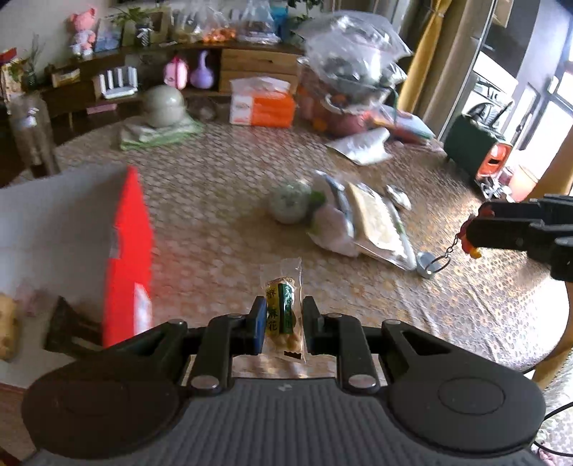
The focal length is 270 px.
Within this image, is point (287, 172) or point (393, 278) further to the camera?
point (287, 172)

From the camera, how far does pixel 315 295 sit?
0.987 feet

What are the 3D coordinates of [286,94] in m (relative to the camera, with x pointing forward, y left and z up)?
(0.520, -0.006, 0.312)

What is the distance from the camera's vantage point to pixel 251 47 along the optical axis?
1315mm

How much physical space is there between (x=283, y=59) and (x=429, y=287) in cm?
161.2

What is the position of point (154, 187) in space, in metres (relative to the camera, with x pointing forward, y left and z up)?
(0.375, 0.198, 0.080)

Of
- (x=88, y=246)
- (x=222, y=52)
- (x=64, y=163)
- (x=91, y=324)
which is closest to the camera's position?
(x=91, y=324)

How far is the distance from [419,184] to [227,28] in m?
1.595

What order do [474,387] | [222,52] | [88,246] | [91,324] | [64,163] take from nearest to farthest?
[474,387], [91,324], [88,246], [64,163], [222,52]

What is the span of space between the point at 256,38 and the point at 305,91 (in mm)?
1261

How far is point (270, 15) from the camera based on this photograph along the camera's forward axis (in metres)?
1.299

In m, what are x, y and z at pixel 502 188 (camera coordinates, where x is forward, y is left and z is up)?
(0.570, -0.630, 0.146)

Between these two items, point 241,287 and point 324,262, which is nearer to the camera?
point 241,287

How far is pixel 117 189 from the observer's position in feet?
0.801

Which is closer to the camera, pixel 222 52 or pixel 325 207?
pixel 325 207

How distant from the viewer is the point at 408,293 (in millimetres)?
322

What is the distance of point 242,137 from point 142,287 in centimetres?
37.4

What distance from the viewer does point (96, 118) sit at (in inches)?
56.11

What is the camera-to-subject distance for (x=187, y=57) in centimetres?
136.0

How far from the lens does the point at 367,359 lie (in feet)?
0.223

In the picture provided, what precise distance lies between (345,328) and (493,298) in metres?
0.419

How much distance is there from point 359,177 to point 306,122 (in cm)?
22.2

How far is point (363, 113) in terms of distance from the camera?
53.7 centimetres
